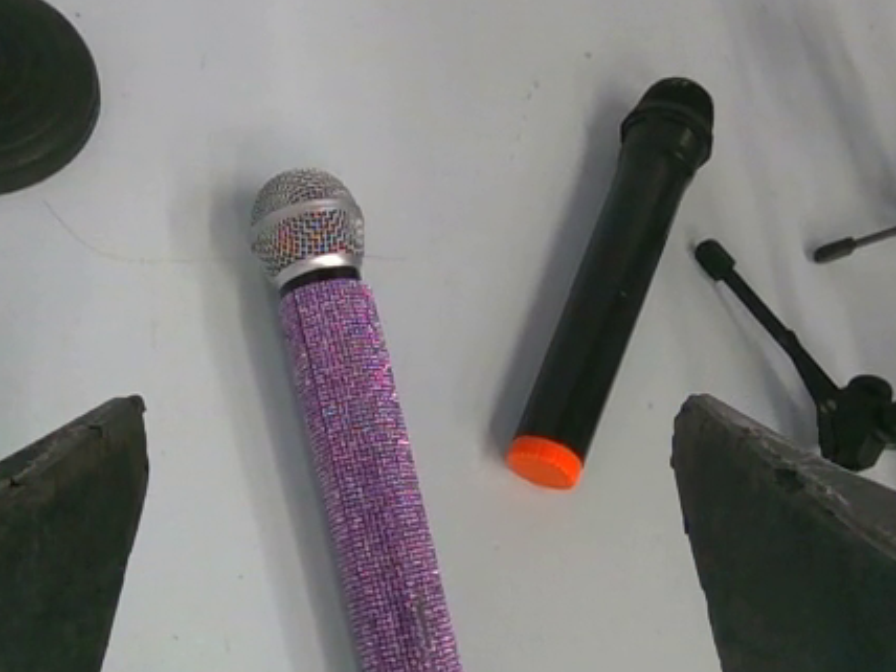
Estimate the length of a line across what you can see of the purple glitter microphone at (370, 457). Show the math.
Physical size ≈ 3.8 cm
Edge pixels: (316, 470), (410, 448)
Size in the image = √((410 - 316)² + (470 - 448)²) = 97 px
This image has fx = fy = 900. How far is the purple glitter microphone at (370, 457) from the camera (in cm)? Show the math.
Depth = focal length × physical size / size in the image = 900 × 3.8 / 97 = 35.3 cm
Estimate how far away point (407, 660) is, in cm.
32.9
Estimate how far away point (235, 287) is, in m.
0.403
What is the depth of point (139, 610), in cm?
33.7
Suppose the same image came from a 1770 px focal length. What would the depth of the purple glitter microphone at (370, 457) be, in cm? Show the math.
Depth = focal length × physical size / size in the image = 1770 × 3.8 / 97 = 69.3 cm
